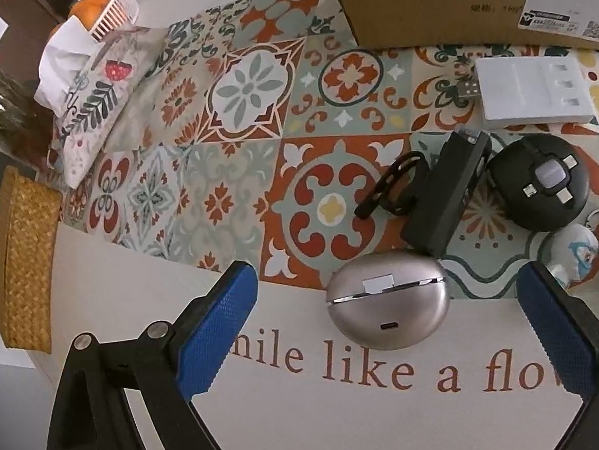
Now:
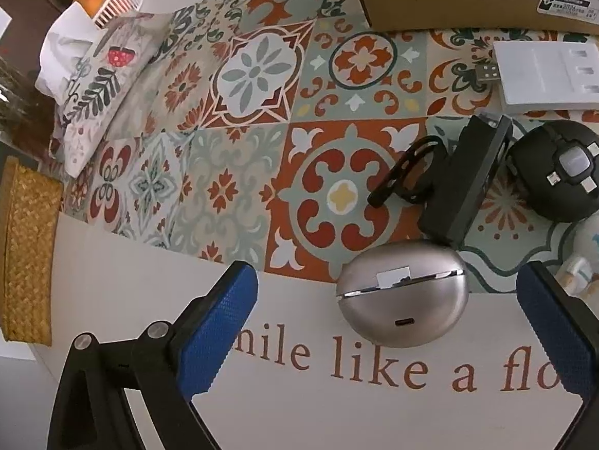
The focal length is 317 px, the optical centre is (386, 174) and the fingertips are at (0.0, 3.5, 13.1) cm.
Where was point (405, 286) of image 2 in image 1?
[392, 292]
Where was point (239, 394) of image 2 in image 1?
[236, 396]
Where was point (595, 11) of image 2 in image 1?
[576, 24]
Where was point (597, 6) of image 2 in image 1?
[577, 21]
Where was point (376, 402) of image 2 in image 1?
[366, 402]
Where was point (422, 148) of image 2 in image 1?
[406, 162]
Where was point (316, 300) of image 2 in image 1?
[307, 306]
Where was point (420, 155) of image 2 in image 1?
[404, 169]
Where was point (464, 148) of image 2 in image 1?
[444, 162]
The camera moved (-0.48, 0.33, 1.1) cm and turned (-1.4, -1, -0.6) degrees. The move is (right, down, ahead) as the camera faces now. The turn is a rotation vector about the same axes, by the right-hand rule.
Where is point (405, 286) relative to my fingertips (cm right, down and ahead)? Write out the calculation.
Same point in image 1: (392, 292)
Lens distortion: small
Without the rotation = (392, 292) rotated by (1.4, 1, 0.6) degrees = (396, 283)
Shift in x = 396 - 405 = -9 px, too small to triangulate
Depth by eye: about 13.2 cm
Right of the camera: about 0.8 cm
Down from the camera: about 4.9 cm
From the fingertips = (right, down, depth) - fingertips = (0.8, 4.9, 13.2) - (0.0, 3.5, 13.1) = (0.8, 1.4, 0.1) cm
Between the fingers? maybe
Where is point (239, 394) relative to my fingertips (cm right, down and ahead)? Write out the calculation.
Same point in image 1: (236, 396)
Lens distortion: too large to triangulate
Depth by eye: about 15.4 cm
Right of the camera: about -9.7 cm
Down from the camera: about 14.4 cm
From the fingertips = (right, down, depth) - fingertips = (-9.7, 14.4, 15.4) - (0.0, 3.5, 13.1) = (-9.7, 10.9, 2.3) cm
Between the fingers? no
